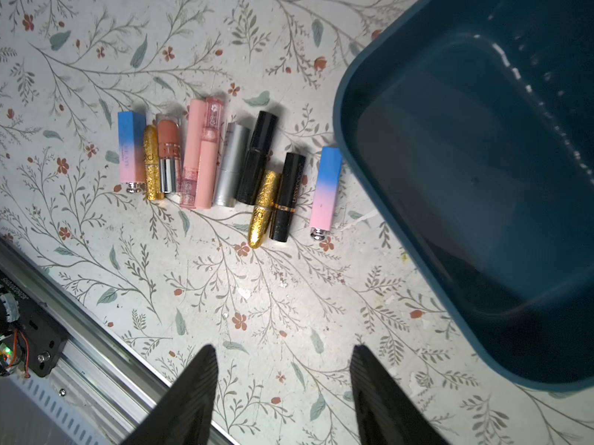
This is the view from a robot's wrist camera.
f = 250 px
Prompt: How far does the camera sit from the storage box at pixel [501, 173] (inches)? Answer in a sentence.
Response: I'd estimate 8.4 inches.

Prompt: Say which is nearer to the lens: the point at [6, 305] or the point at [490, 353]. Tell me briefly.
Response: The point at [490, 353].

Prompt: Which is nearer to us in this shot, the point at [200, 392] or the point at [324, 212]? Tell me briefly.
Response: The point at [200, 392], it seems.

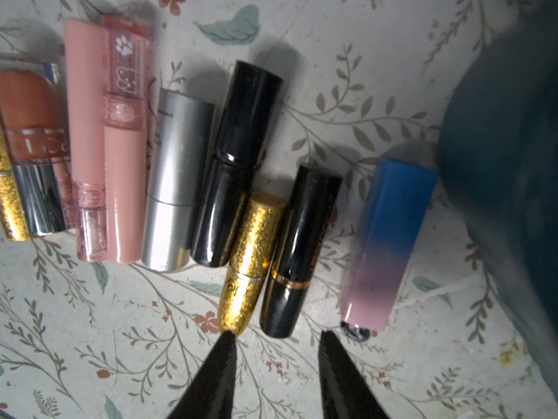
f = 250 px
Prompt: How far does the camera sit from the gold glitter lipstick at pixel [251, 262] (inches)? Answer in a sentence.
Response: I'd estimate 4.6 inches.

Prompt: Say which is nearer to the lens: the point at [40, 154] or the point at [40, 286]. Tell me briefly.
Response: The point at [40, 154].

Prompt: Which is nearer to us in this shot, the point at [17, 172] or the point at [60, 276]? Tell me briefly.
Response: The point at [17, 172], it seems.

